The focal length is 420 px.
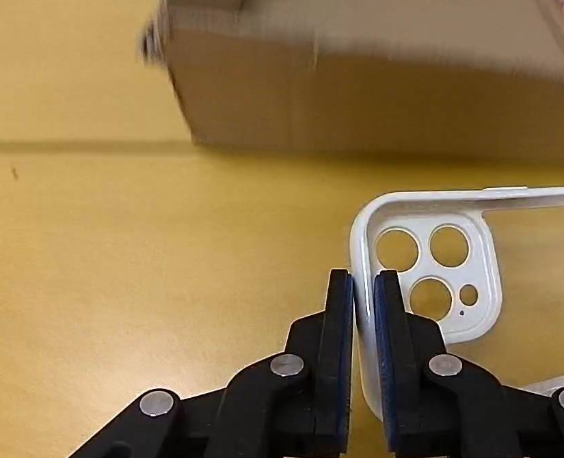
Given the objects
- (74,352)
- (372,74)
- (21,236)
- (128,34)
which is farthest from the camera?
(128,34)

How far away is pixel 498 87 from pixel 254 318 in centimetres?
14.3

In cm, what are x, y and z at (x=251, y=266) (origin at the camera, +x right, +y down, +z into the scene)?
(-1.4, 1.7, 19.3)

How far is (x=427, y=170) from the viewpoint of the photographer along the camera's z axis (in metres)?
0.21

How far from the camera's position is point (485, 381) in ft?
0.23

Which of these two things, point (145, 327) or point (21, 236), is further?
point (21, 236)

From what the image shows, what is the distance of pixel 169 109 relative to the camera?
236mm

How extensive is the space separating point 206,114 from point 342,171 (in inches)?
2.96

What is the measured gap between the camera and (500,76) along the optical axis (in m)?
0.14

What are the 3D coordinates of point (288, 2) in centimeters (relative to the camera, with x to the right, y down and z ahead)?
(0.0, -16.2, 27.2)

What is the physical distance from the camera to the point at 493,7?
0.908ft

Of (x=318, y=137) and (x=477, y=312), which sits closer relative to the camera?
(x=477, y=312)

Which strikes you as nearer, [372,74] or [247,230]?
[372,74]

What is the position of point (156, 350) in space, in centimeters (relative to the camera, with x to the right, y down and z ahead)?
(-5.7, 5.4, 17.6)

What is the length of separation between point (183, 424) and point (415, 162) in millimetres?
184

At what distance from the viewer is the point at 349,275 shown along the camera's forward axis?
0.381 feet

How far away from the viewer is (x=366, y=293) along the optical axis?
0.12m

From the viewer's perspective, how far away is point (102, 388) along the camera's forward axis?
168 millimetres

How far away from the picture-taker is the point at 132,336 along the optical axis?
0.587 feet

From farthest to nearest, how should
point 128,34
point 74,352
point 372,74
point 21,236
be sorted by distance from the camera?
point 128,34, point 21,236, point 74,352, point 372,74

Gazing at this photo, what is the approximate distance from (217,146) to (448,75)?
0.416ft

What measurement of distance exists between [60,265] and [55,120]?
0.10 meters
